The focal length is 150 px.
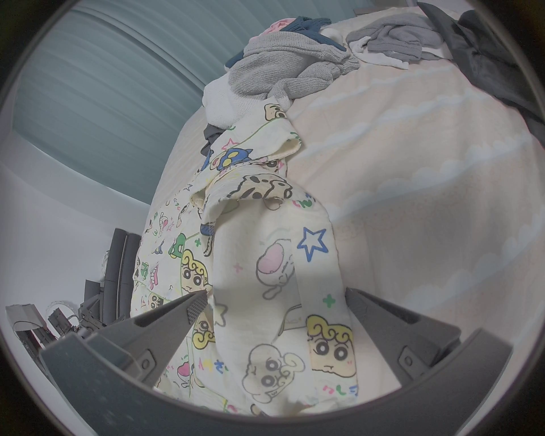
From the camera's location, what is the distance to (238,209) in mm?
121

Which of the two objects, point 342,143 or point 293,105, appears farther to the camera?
point 293,105

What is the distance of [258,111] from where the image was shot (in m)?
0.158

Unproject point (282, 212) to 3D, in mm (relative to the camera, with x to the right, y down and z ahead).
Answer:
(9, -6, 134)

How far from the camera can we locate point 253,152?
0.142 m

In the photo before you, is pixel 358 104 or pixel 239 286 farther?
pixel 358 104

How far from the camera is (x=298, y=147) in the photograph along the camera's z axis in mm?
141

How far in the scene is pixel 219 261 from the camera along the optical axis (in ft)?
0.341

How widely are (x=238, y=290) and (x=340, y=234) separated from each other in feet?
0.277

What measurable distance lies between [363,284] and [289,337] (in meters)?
0.064

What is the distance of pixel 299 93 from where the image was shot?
178mm

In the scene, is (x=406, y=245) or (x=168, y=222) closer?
(x=406, y=245)

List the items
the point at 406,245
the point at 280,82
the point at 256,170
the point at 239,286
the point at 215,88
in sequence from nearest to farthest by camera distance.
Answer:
1. the point at 406,245
2. the point at 239,286
3. the point at 256,170
4. the point at 280,82
5. the point at 215,88

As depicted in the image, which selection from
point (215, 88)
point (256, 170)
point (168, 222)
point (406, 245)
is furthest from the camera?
point (168, 222)

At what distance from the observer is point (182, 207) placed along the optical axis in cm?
27.6

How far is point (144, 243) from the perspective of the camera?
0.339 m

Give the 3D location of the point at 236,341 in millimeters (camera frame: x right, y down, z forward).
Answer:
(-25, 85, 82)

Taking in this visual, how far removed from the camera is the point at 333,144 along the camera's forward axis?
0.129 meters

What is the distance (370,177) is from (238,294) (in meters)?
0.133

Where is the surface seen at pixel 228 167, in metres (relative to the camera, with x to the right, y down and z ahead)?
(-0.043, -0.050, 0.136)

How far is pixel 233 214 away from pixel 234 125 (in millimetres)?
126

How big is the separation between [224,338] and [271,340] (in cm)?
3.4

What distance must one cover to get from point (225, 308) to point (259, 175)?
102 mm
